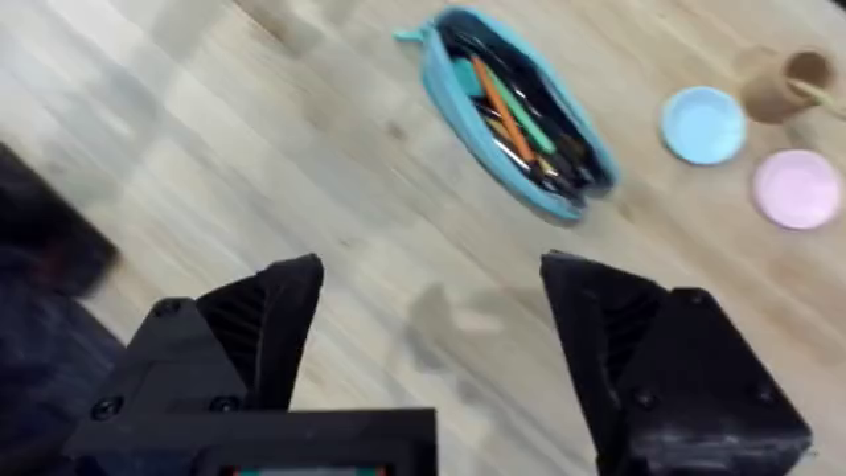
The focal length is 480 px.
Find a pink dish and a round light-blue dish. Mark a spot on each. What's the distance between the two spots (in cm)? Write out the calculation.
Pink dish: at (797, 188), depth ≈ 48.2 cm
Round light-blue dish: at (705, 126), depth ≈ 49.1 cm
Offset in the image plane ≈ 10.8 cm
Depth offset = 49.1 - 48.2 = 0.9 cm
Total distance = sqrt(offset in the image plane^2 + depth offset^2) = sqrt(10.8^2 + 0.9^2) = 10.8 cm
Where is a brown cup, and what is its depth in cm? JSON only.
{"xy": [783, 81], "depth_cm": 44.2}
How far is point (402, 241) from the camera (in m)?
0.511
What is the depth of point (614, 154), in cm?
50.3
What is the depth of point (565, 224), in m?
0.501
